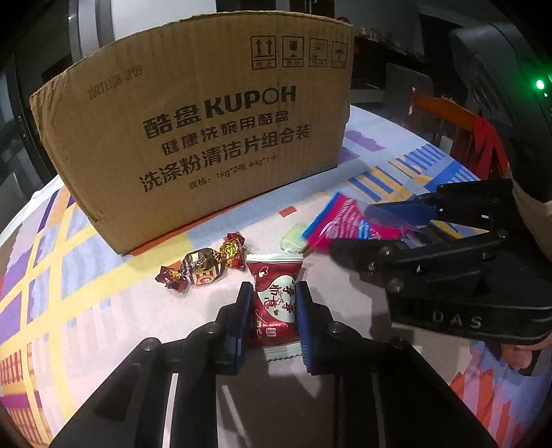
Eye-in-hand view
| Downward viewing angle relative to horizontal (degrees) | 48 |
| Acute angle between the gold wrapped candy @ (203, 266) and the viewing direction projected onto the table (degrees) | 59 |
